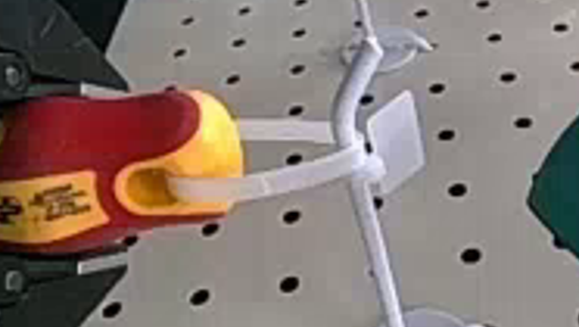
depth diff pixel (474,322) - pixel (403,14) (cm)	-12.7
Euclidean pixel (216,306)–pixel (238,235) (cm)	2.9
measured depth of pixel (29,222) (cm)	12.8
